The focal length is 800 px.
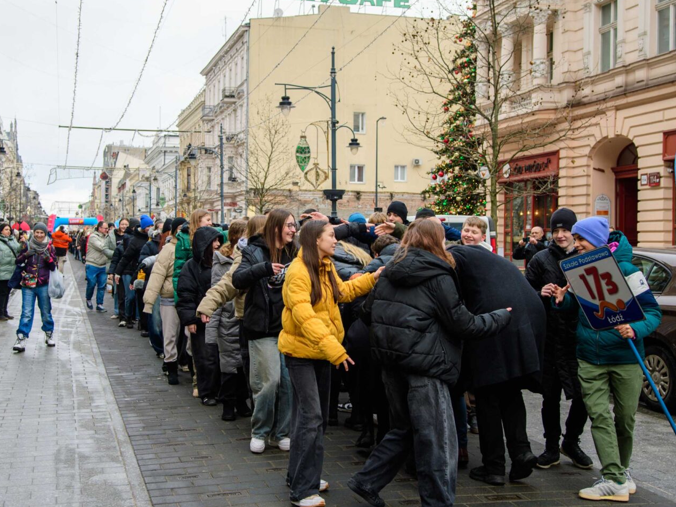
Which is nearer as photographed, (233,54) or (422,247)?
(422,247)

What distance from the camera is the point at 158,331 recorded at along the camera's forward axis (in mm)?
10949

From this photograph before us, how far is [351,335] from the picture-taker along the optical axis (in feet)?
21.5

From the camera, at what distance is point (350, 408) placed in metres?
8.29

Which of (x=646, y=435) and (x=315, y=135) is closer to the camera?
(x=646, y=435)

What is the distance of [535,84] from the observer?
2512 centimetres

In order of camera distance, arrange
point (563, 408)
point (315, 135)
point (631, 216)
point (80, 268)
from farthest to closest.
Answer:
point (315, 135) → point (80, 268) → point (631, 216) → point (563, 408)

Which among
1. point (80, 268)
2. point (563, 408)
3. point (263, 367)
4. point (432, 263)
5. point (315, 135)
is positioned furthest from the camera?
point (315, 135)

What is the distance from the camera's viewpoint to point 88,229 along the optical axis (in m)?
71.0

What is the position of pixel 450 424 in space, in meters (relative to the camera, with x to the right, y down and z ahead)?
(0.68, 1.03, 4.84)

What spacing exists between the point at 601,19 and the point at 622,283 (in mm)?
20913

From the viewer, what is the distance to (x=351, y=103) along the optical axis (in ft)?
180

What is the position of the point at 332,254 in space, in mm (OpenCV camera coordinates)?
(-38, 5, 5629)

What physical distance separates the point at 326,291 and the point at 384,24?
5321 cm

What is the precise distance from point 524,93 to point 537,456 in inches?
800

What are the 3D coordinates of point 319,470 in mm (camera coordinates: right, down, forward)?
(-119, 1382, 5103)

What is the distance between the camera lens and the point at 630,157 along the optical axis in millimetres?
23518

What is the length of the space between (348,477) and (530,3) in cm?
2141

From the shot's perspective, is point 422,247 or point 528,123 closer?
point 422,247

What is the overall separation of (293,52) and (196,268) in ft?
162

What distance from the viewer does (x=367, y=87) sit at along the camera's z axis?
55.2m

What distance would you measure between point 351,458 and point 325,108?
50.5 metres

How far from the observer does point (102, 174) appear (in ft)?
258
